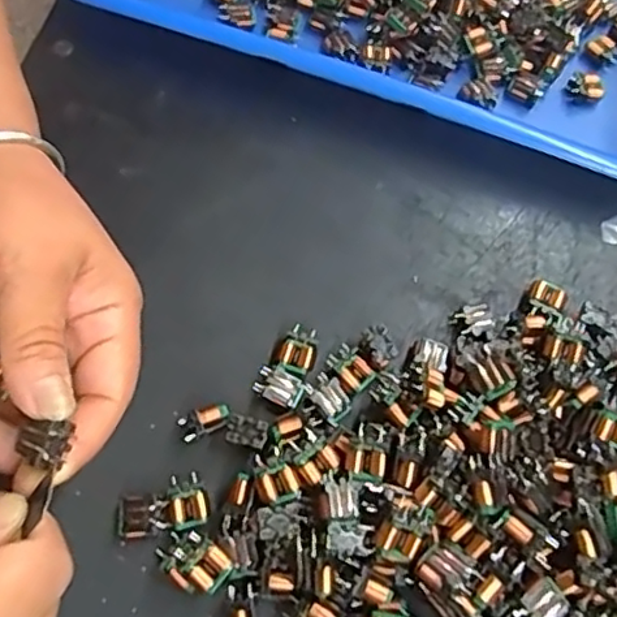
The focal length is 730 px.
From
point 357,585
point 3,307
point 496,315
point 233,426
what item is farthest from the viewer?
point 496,315

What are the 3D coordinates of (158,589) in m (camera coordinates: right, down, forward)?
(-0.057, 0.104, 0.287)

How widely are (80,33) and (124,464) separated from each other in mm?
228

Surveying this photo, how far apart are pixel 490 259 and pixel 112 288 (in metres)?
0.179

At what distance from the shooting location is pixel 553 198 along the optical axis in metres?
0.362

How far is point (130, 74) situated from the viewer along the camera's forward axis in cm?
37.1

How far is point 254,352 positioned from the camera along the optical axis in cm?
32.0

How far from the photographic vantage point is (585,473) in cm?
27.3

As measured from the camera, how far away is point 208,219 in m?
0.337

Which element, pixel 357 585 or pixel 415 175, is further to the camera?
pixel 415 175

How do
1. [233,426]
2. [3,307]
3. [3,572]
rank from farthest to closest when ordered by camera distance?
[233,426]
[3,307]
[3,572]

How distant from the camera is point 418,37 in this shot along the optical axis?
1.213ft

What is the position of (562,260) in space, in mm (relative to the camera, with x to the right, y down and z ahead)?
(120, -23, 349)

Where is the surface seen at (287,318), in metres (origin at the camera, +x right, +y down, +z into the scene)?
(-0.010, 0.003, 0.325)

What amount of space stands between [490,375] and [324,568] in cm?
9.7

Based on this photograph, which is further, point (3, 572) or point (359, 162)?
point (359, 162)

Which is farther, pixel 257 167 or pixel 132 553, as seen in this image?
pixel 257 167

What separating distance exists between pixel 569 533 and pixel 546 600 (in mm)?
27

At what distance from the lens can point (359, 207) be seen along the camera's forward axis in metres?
0.350

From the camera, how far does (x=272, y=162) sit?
35.3cm

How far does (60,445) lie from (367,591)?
116 millimetres

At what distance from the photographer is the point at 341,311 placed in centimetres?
32.8

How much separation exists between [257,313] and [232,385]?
1.32 inches
